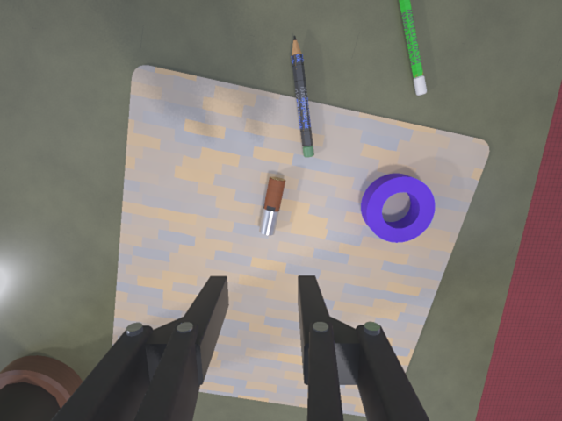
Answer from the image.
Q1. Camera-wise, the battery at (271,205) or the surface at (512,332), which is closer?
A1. battery at (271,205)

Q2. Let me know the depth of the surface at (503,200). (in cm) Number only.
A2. 28.4

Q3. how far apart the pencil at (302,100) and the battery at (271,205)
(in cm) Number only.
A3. 8.9

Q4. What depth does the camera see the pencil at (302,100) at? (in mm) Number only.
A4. 247

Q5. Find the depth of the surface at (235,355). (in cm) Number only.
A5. 32.2

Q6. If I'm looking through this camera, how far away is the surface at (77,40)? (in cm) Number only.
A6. 24.3

